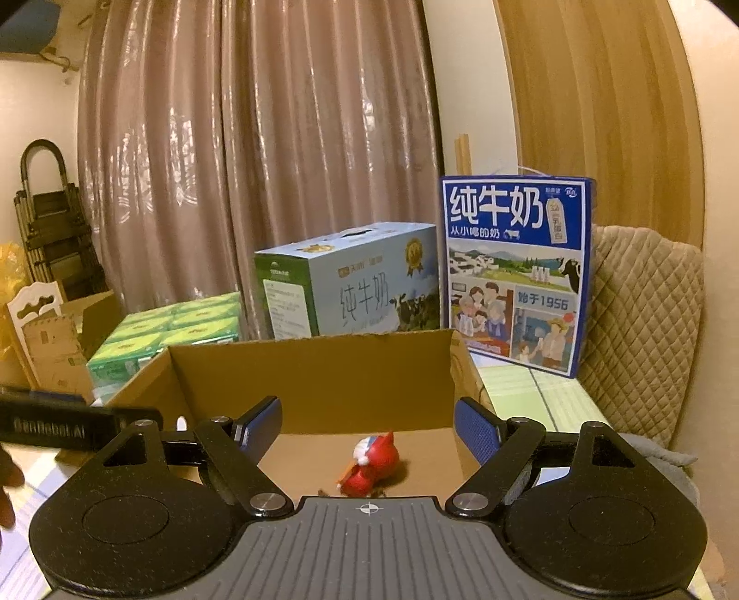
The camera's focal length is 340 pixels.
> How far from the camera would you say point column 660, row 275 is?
0.478 m.
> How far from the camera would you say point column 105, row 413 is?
0.127 m.
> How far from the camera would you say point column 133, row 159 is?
1.265 m.
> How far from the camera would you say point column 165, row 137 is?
1.240 m.
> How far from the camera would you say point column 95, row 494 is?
0.046 m.
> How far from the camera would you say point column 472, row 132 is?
0.740 m.
